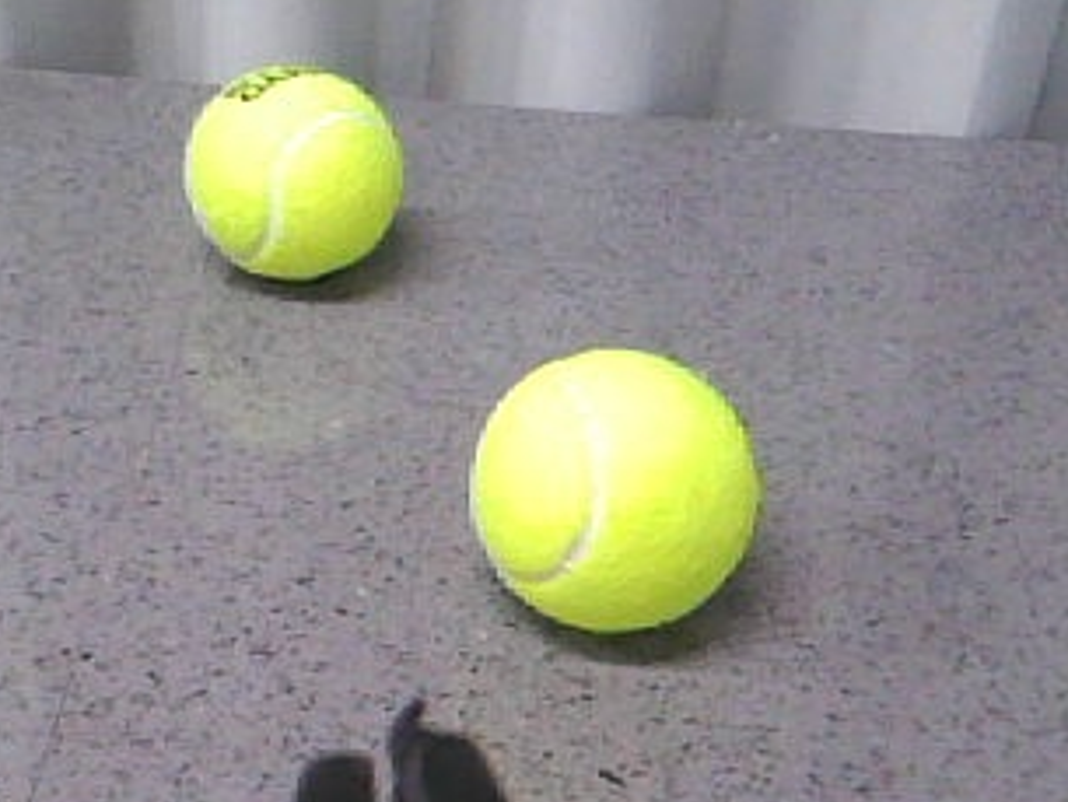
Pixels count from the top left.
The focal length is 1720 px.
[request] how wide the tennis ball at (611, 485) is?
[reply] 6.5 cm.
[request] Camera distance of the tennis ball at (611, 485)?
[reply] 37.8 cm.
